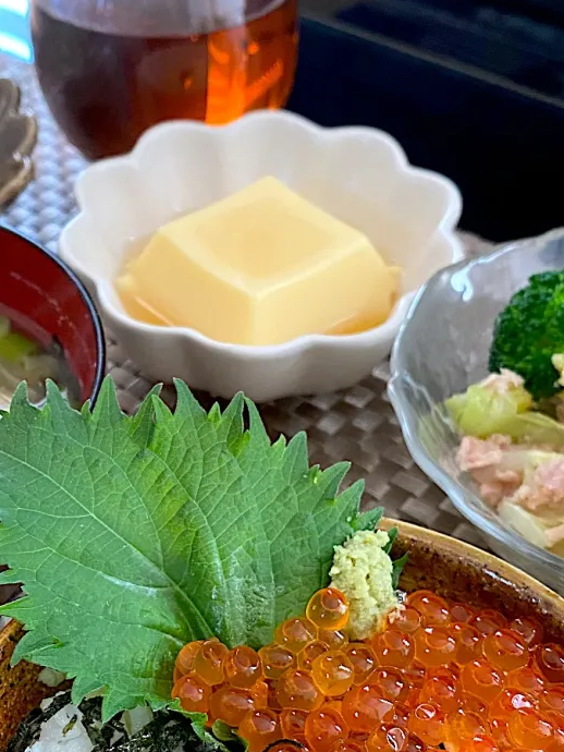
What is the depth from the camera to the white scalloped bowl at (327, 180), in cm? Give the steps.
Opposite edges: (59, 254), (463, 254)
True size across the view ≈ 12.0 cm
Apparent size = 463 - 59 = 404 px
Focal length ≈ 1060 px
Distance from the camera = focal length * true size / apparent size = 1060 * 12.0 / 404 = 31.5 cm
